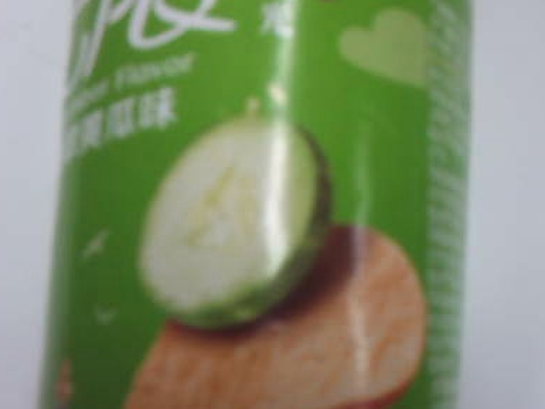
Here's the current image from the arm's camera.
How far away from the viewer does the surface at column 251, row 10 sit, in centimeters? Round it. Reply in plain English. Maybe 8 cm.
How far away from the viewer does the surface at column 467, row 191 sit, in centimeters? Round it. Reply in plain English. Maybe 16 cm.
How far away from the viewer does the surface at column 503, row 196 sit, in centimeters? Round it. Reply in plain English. Maybe 16 cm.
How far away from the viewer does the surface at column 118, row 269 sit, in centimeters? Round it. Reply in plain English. Maybe 8 cm.
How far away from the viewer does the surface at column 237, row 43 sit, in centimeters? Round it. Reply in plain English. Maybe 8 cm.
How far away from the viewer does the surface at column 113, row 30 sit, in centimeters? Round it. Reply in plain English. Maybe 8 cm.
